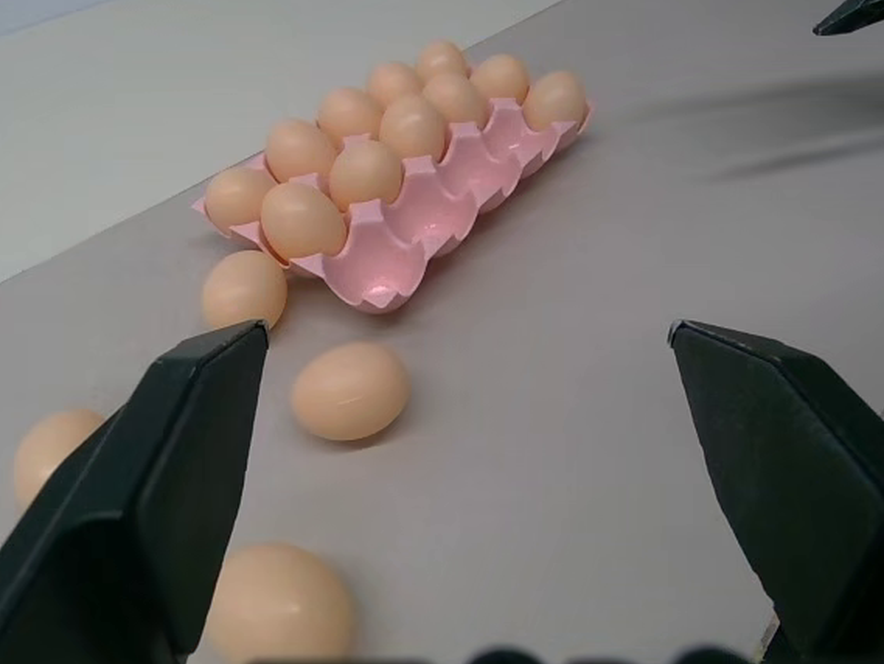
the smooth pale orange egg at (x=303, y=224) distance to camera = 28.4 cm
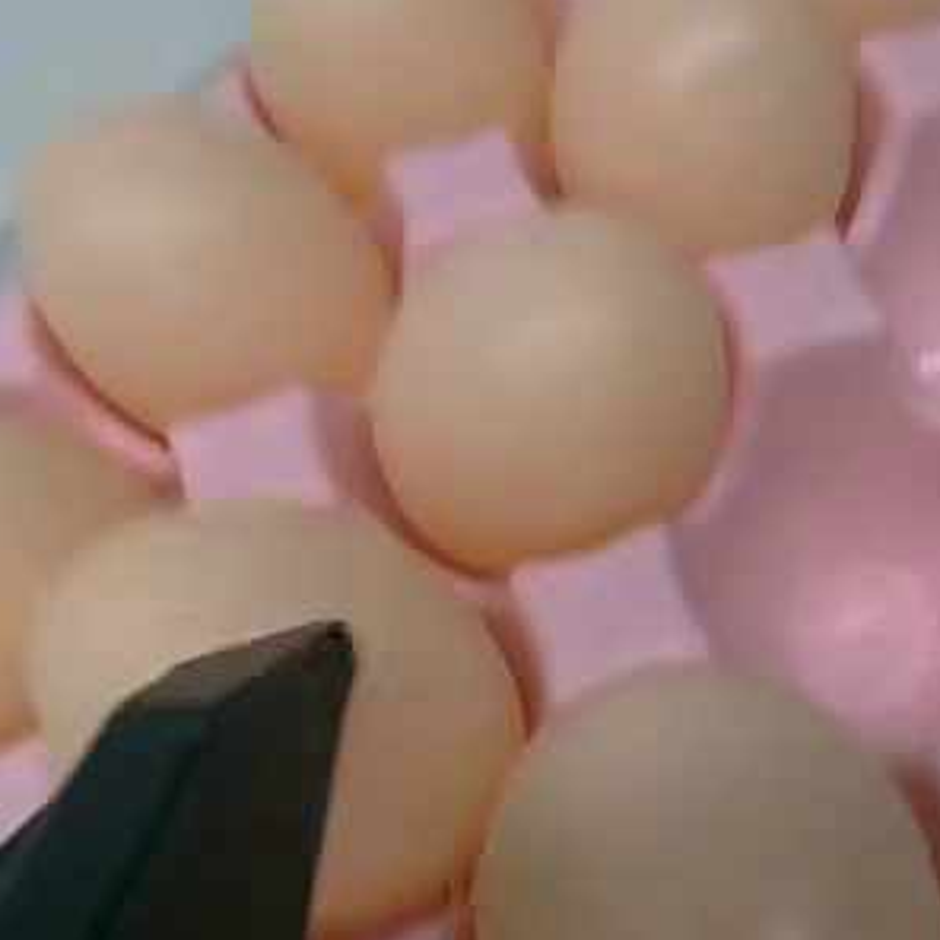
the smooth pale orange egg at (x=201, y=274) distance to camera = 13.7 cm
